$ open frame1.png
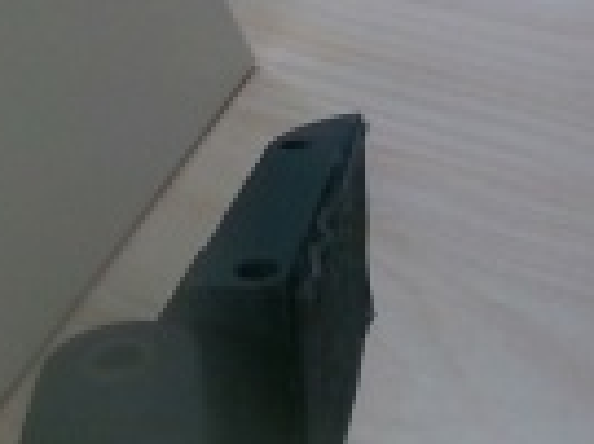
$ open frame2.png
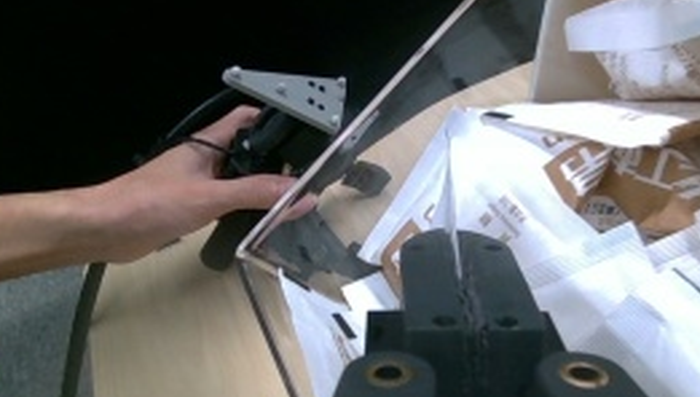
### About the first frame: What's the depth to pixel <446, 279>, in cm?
21.8

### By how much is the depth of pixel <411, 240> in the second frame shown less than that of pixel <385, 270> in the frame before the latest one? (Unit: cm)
10.9

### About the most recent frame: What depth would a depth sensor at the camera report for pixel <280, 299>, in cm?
14.5

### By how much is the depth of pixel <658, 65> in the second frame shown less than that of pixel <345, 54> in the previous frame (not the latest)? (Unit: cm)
13.7

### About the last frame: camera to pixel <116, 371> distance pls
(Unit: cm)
40.4

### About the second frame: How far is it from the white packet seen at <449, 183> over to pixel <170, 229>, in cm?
25.0

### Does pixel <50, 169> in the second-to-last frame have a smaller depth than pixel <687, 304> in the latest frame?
no

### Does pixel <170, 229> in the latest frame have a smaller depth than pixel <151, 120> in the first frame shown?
no

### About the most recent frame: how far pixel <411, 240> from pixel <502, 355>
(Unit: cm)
4.2

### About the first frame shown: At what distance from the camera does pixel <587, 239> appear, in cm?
21.1

